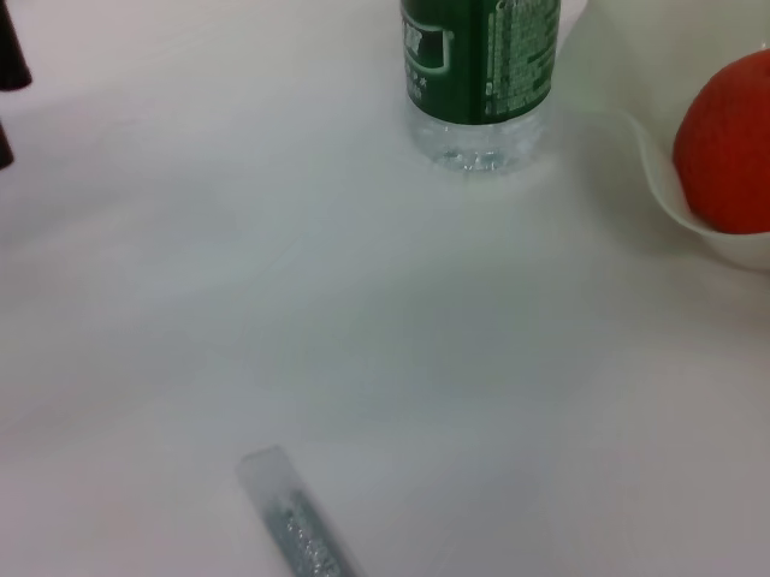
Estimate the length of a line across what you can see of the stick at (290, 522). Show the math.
True span ≈ 1.5 cm
Opposite edges: (270, 534), (317, 507)
Apparent span = √((317 - 270)² + (534 - 507)²) = 54 px
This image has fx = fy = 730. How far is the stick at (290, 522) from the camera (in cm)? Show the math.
Depth = focal length × true span / apparent span = 730 × 1.5 / 54 = 20.3 cm
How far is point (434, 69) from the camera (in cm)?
26.5
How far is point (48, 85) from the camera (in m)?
0.37
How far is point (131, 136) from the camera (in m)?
0.34
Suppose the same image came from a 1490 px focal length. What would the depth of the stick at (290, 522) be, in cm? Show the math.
Depth = focal length × true span / apparent span = 1490 × 1.5 / 54 = 41.4 cm
